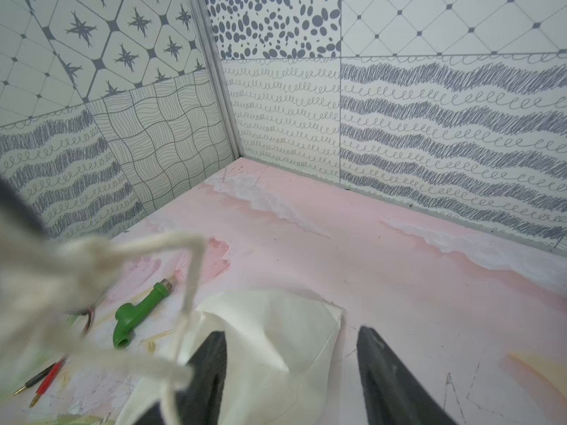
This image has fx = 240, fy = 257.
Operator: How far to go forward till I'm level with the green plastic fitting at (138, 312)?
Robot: 20.3cm
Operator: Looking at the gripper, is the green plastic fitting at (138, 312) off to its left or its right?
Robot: Left
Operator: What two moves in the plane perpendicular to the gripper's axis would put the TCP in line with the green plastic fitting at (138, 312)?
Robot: Left: 24.3cm / down: 21.9cm
